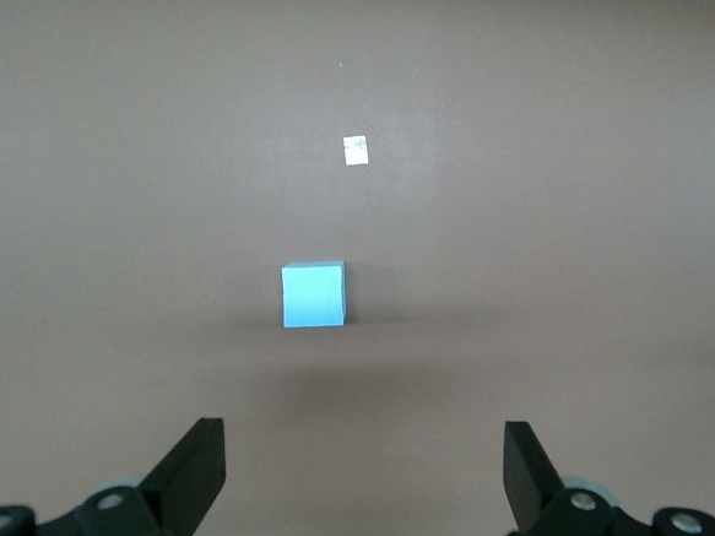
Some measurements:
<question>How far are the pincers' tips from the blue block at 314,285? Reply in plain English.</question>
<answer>Right now, the blue block at 314,285 is 32.3 centimetres from the gripper tips.</answer>
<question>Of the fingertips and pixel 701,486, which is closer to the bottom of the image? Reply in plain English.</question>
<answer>Pixel 701,486 is nearer the bottom of the image than the fingertips.</answer>
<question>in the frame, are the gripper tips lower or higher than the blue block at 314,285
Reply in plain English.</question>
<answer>The gripper tips are lower in the frame.</answer>
